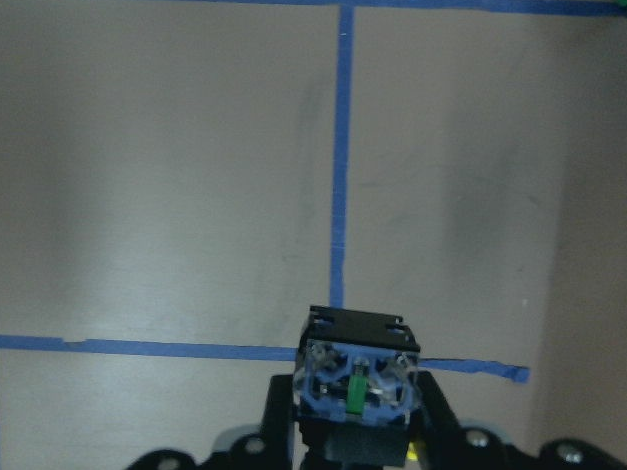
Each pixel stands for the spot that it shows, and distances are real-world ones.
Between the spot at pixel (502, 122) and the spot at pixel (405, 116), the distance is 6.4 cm.
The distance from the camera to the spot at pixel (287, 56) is 30.0 cm.
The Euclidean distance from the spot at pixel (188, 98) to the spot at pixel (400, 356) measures 23.6 cm.
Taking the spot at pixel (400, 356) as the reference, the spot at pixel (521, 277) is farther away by 18.2 cm.
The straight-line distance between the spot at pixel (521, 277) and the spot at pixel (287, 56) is 21.4 cm.
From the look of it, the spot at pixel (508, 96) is 30.1 cm from the camera.
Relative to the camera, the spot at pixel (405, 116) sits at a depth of 30.3 cm.
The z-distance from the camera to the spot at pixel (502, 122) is 30.3 cm.
